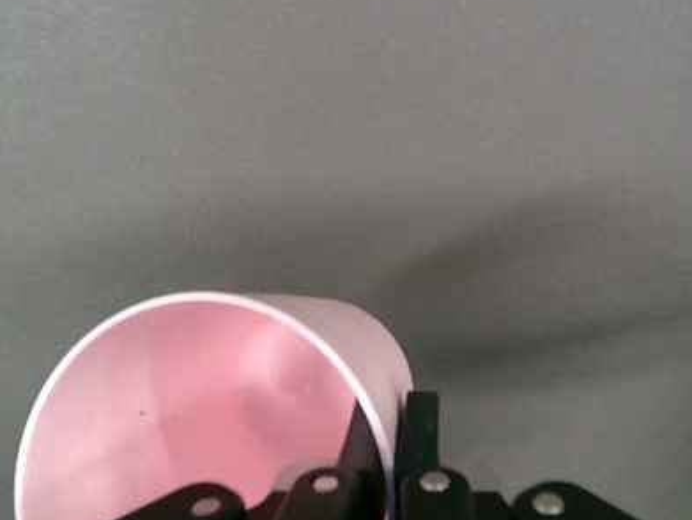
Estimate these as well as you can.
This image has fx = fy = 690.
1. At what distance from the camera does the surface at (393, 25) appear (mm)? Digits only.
224
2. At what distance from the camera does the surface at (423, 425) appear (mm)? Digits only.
146
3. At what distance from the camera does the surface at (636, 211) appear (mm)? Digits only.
235
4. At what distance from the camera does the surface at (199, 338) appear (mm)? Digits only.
191
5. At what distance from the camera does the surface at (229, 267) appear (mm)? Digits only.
260
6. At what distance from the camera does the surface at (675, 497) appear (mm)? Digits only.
272
